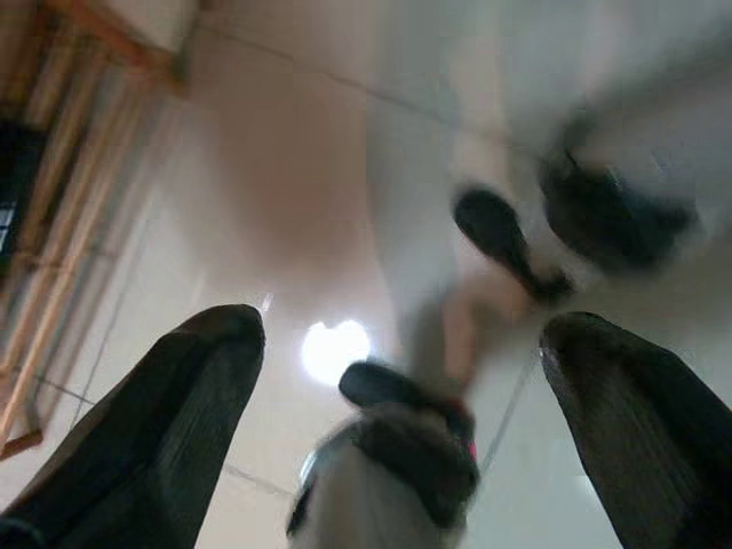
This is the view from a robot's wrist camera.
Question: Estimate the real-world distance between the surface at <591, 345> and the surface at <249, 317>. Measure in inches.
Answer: 2.6 in.

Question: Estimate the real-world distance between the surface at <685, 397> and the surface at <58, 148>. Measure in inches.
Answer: 28.8 in.

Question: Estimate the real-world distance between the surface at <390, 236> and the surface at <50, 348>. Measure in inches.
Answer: 19.7 in.

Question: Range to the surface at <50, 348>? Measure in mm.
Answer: 647 mm.

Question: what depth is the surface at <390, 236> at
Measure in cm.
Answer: 61.9 cm.

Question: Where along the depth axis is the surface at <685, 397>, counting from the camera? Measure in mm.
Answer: 65 mm.

